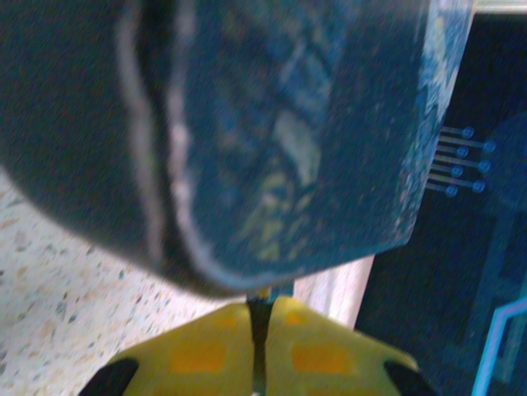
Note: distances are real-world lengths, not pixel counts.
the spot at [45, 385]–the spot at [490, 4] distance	837 mm
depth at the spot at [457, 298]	631 mm
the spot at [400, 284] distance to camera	671 mm
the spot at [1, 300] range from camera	84 mm
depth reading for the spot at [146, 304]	131 mm
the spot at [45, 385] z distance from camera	101 mm
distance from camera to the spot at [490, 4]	653 mm
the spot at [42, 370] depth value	99 mm
